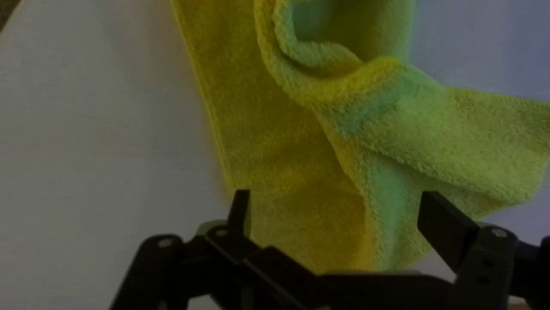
distance between the towel at column 292, row 172 and the point at column 190, row 104 (centimeters): 9.0
closest between the point at column 157, row 66 and the point at column 232, row 221: point at column 232, row 221
farther from lens, the point at column 44, row 103 or the point at column 500, row 68: point at column 44, row 103
the towel at column 292, row 172 distance from lens (centimeters): 23.7
Euclidean distance the point at column 232, row 221 to the point at column 157, row 66 (centimeters): 14.9
camera range to the point at column 27, row 150 (centimeters): 27.0
